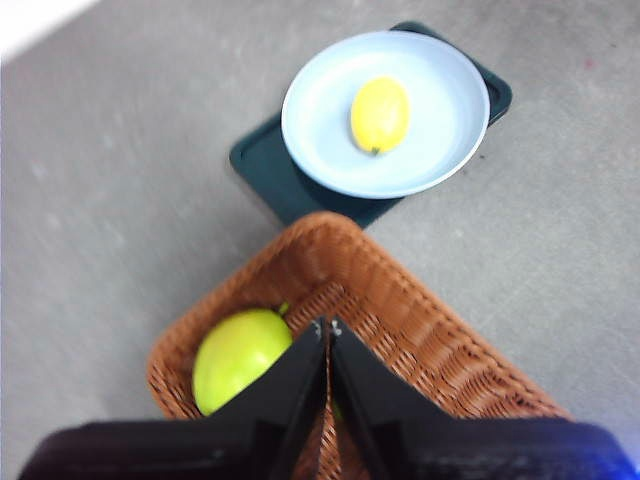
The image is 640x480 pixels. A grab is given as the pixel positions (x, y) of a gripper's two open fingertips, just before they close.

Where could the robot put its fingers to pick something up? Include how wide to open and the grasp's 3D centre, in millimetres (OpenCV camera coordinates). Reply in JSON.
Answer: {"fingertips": [[341, 124], [418, 119]], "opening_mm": 77, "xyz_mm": [52, -119, 455]}

